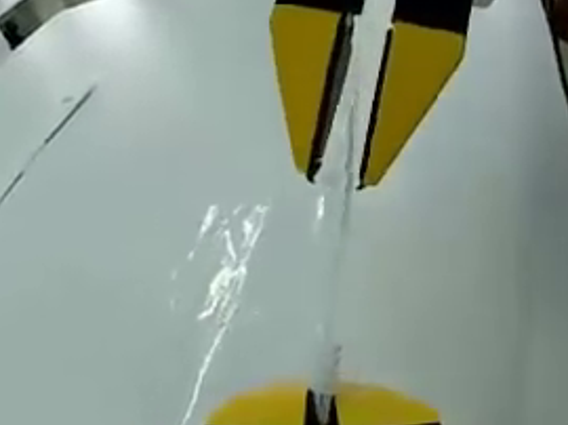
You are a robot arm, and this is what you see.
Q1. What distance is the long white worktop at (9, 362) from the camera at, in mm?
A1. 305 millimeters

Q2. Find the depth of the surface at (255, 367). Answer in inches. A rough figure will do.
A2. 10 inches

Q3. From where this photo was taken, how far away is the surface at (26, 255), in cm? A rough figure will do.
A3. 39 centimeters

